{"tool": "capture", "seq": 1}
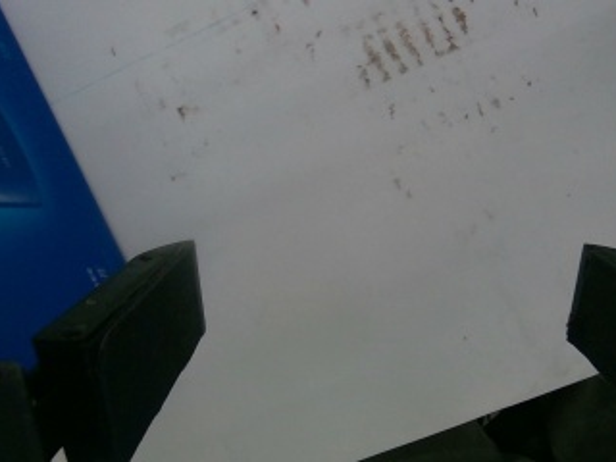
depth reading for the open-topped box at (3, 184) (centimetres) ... 22
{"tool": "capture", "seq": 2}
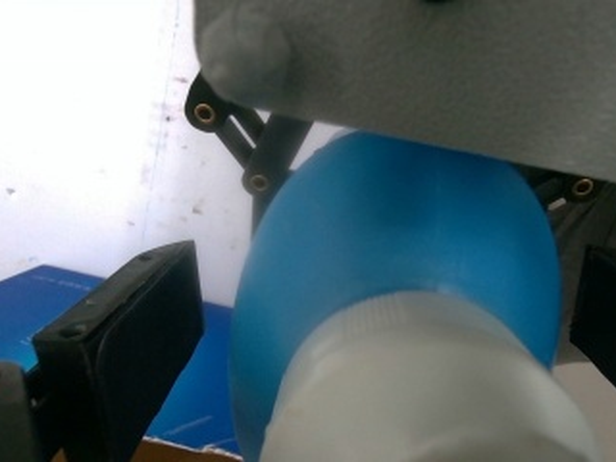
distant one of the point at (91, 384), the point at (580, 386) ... point at (580, 386)
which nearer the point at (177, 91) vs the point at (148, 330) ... point at (148, 330)
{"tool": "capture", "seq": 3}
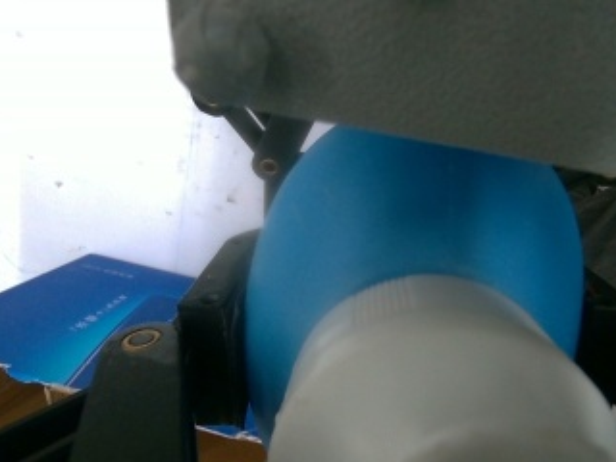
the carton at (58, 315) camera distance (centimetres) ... 29
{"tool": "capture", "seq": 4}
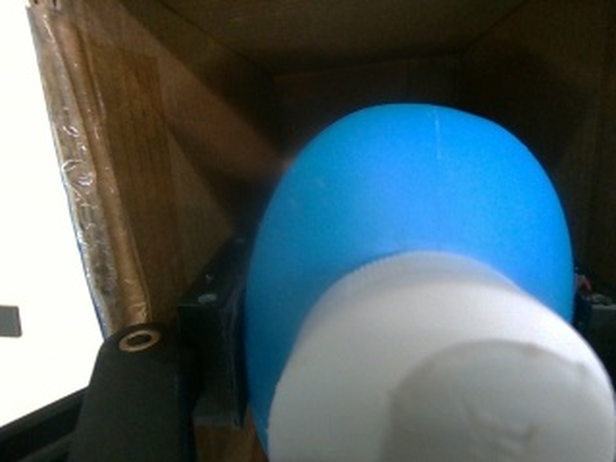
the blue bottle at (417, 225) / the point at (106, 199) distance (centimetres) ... 5
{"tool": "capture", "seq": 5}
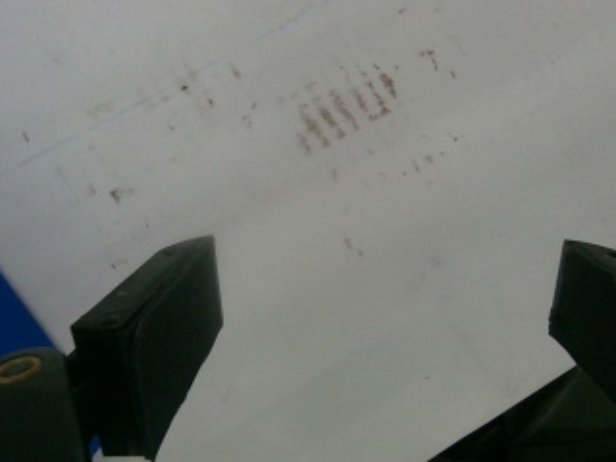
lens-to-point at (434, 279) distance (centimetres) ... 28
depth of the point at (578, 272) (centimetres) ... 8
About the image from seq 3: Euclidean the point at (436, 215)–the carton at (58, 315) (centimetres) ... 30
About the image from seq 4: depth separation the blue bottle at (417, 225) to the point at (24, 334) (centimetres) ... 22
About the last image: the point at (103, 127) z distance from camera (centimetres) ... 26
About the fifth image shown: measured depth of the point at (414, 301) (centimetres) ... 28
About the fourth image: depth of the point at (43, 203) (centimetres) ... 27
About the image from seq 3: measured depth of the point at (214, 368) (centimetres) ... 8
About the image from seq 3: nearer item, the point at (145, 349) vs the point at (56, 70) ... point at (145, 349)
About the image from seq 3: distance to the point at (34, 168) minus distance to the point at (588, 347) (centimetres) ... 31
